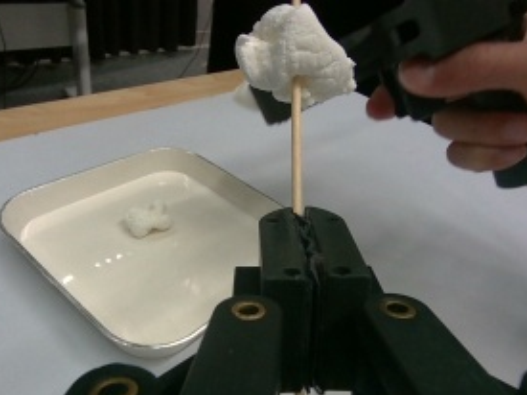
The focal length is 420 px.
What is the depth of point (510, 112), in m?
0.201
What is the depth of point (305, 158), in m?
0.396
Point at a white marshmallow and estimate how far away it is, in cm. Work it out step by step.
Location: (288, 48)
Endpoints: (262, 89), (329, 35)
Size in the image = sqrt((329 - 262)^2 + (89 - 35)^2) = 86 px
Real size: about 3.2 cm
Depth = focal length * real size / size in the image = 420 * 3.2 / 86 = 15.6 cm
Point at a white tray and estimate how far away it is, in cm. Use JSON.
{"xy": [146, 284], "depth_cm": 24.0}
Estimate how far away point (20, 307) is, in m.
0.215
